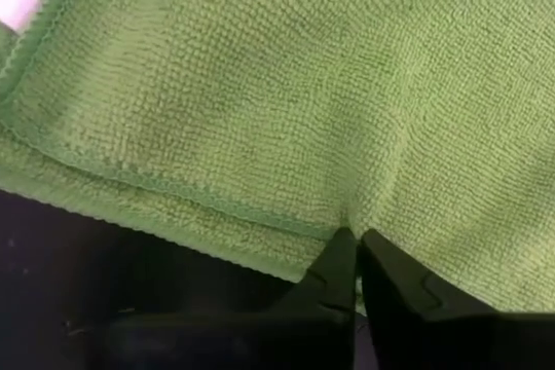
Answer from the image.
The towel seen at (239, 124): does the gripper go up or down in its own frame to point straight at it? up
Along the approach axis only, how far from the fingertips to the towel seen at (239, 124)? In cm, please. 1 centimetre
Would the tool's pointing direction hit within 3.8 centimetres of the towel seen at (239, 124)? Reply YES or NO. NO
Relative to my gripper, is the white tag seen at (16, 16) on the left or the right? left
